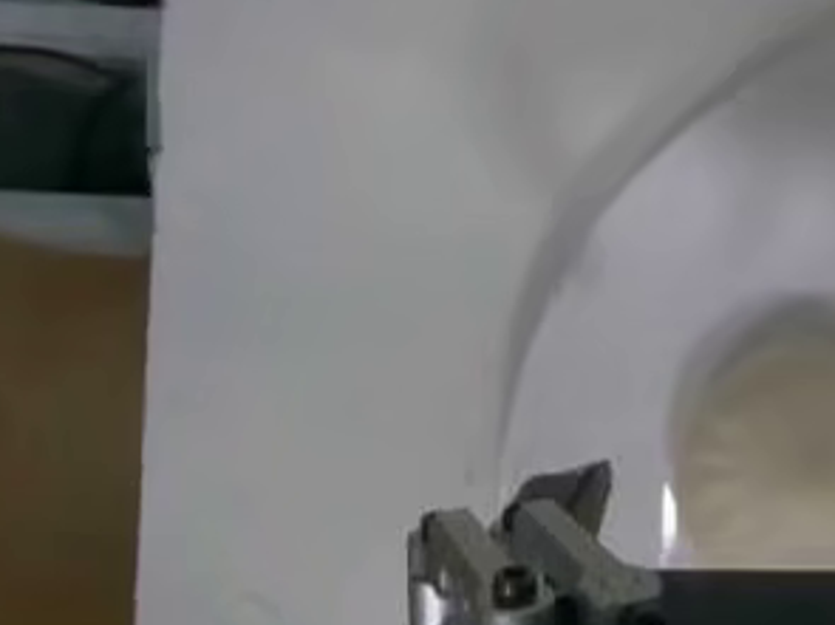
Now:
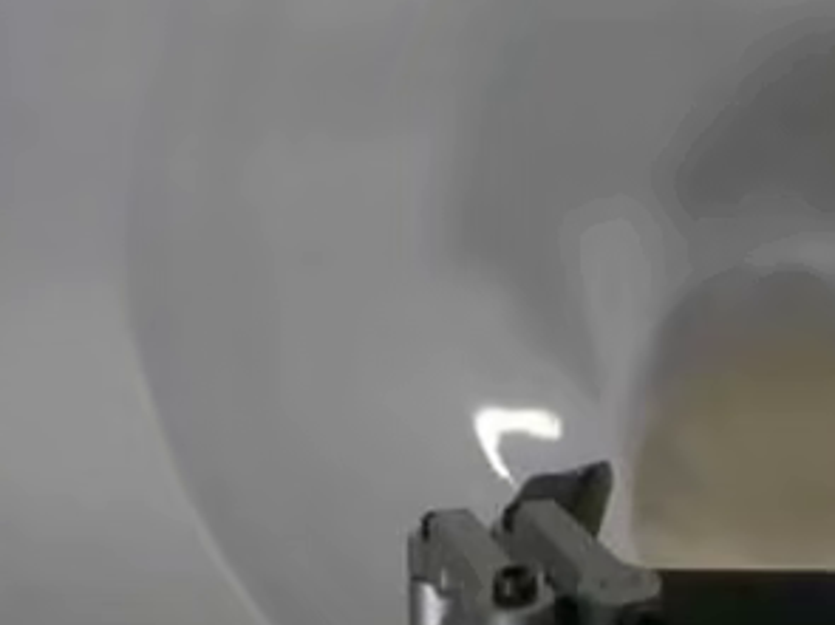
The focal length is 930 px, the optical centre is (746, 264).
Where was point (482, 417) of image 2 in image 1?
out of view
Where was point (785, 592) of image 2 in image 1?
on the gripper
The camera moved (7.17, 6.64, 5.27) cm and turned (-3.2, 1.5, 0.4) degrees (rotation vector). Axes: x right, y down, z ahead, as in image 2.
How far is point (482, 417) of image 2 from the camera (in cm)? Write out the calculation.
In image 1: out of view, so can't triangulate
Depth by eye ≈ 24.9 cm
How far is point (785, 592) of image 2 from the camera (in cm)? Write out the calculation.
In image 1: it moves with the camera, so can't triangulate
Depth by eye ≈ 16.0 cm
